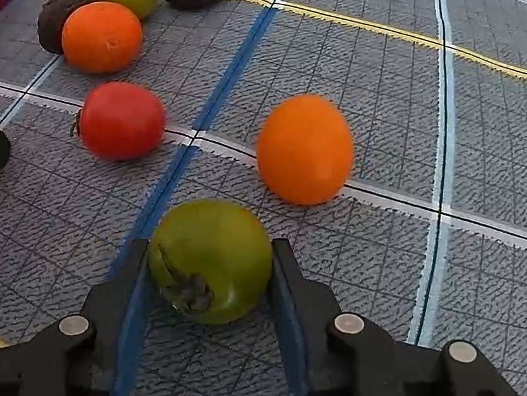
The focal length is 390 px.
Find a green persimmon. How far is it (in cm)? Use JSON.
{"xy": [209, 260], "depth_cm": 9.6}
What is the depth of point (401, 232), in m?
0.13
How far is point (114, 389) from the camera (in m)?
0.06
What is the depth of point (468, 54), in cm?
17.9
